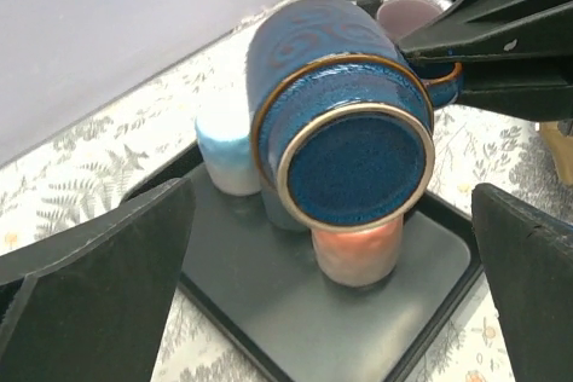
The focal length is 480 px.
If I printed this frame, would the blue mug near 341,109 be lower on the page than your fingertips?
No.
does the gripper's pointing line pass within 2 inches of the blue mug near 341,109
Yes.
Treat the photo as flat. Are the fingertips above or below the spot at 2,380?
Above.
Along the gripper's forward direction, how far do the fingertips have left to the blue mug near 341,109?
Roughly 0.008 meters.
